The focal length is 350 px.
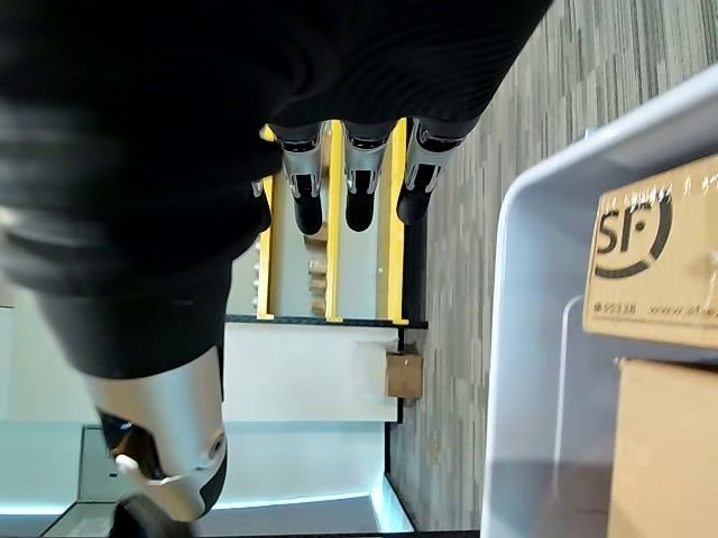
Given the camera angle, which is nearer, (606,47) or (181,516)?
(181,516)

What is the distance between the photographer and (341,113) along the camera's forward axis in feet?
0.290

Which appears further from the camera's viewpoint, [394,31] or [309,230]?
[309,230]

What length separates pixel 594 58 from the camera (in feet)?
2.921

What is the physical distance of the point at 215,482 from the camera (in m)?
0.086

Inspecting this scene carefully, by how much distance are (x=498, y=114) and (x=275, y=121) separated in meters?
1.219

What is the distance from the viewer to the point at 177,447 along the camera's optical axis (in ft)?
0.241

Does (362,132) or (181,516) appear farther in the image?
(362,132)

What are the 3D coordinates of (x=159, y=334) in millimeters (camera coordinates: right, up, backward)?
(-31, -8, -60)

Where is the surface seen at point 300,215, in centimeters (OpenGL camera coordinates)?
(-2.2, 3.8, -18.7)

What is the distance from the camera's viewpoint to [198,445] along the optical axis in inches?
3.00

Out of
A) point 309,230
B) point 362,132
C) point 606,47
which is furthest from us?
point 606,47

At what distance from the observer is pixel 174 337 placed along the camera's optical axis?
6.2 centimetres

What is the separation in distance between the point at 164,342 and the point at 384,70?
0.225 ft

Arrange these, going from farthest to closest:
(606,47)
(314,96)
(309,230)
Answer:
(606,47)
(309,230)
(314,96)

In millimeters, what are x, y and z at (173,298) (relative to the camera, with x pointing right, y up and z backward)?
(-28, -2, -58)

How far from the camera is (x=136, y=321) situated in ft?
0.188

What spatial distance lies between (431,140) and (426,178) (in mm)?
26

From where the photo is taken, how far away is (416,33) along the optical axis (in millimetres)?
67

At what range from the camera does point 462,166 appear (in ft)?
4.215

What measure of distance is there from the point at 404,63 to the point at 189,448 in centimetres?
9.2

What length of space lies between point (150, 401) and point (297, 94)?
0.063 meters
